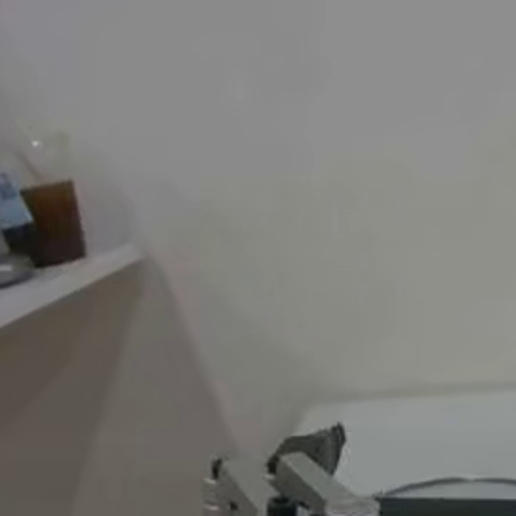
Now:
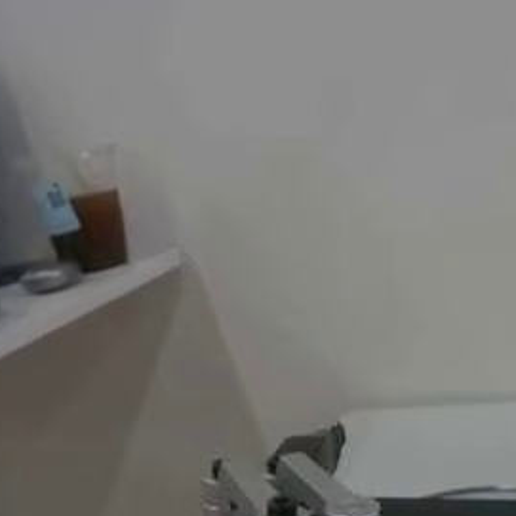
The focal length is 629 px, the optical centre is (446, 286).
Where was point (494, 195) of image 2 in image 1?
[461, 180]
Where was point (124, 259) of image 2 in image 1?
[81, 253]
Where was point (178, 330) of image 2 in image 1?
[140, 325]
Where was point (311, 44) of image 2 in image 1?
[270, 27]
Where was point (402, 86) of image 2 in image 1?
[365, 69]
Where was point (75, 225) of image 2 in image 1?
[27, 218]
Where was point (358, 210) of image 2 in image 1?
[324, 198]
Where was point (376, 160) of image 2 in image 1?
[340, 146]
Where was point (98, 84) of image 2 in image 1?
[48, 71]
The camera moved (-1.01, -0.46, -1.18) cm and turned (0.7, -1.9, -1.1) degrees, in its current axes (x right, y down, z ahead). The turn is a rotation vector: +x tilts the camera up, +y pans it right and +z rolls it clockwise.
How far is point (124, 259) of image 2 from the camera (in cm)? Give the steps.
In image 1: (81, 253)
Lens distortion: small
Without the rotation = (81, 253) rotated by (-0.7, 1.9, 1.1) degrees = (109, 255)
Disparity in x = 109 − 124 = -15 px
Pixels from centre = 109 − 446 = -337 px
Depth = (focal length × move right − pixels from centre × move ahead) / disparity = (629 × (-1.01) − (-337) × (-1.18)) / (-15) = (-635.29 − 397.66) / (-15) = -1032.95 / (-15) = 68.9 cm
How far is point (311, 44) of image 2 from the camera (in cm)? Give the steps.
In image 1: (270, 27)
Lens distortion: small
Without the rotation = (270, 27) rotated by (-0.7, 1.9, 1.1) degrees = (298, 35)
Disparity in x = 298 − 311 = -13 px
Pixels from centre = 298 − 446 = -148 px
Depth = (focal length × move right − pixels from centre × move ahead) / disparity = (629 × (-1.01) − (-148) × (-1.18)) / (-13) = (-635.29 − 174.64) / (-13) = -809.93 / (-13) = 62.3 cm
